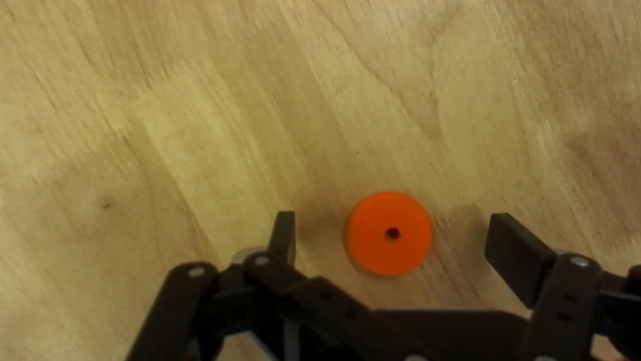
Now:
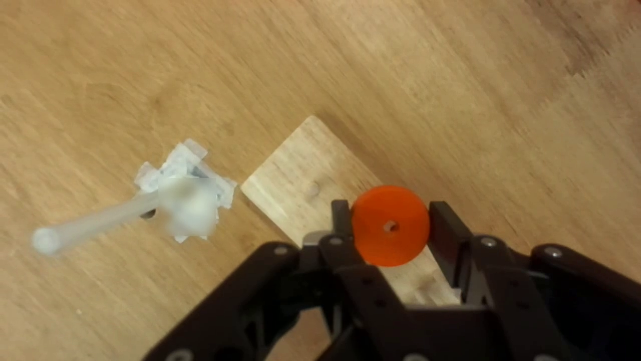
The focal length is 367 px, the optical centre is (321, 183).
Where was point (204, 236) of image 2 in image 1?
out of view
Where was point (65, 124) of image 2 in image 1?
out of view
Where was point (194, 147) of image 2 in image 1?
out of view
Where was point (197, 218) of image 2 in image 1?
out of view
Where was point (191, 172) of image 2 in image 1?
out of view
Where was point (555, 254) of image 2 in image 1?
on the gripper
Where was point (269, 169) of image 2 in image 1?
out of view
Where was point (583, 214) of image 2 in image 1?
out of view
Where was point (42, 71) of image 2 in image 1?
out of view
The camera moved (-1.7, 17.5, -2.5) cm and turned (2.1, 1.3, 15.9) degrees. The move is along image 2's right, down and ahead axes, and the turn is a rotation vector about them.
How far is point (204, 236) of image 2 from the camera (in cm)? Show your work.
Same point in image 1: out of view, so can't triangulate
Depth ≈ 19.8 cm
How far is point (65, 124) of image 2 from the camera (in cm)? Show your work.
Same point in image 1: out of view, so can't triangulate
Depth ≈ 18.9 cm
